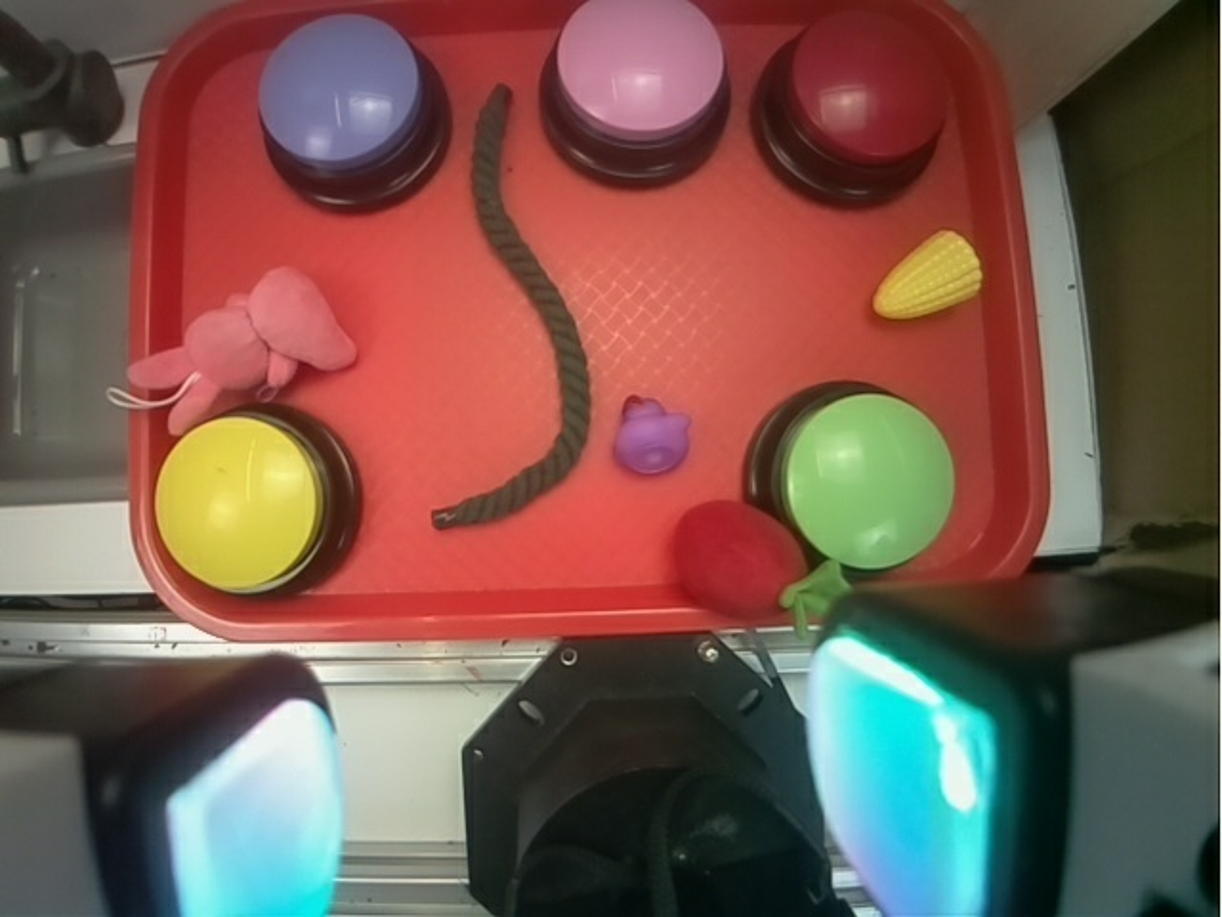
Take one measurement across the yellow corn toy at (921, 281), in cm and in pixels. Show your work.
Actual size ≈ 5.1 cm
Edge pixels: (873, 306), (975, 254)
Apparent size = √((975 − 873)² + (306 − 254)²) = 114 px
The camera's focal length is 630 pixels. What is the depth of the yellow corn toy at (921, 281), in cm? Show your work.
Distance from the camera = focal length × actual size ÷ apparent size = 630 × 5.1 ÷ 114 = 28.2 cm
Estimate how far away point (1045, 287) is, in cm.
29.9
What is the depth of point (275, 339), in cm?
27.2
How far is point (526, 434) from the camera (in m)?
0.29
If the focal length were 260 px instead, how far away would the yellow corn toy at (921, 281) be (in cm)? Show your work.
Distance from the camera = focal length × actual size ÷ apparent size = 260 × 5.1 ÷ 114 = 11.6 cm
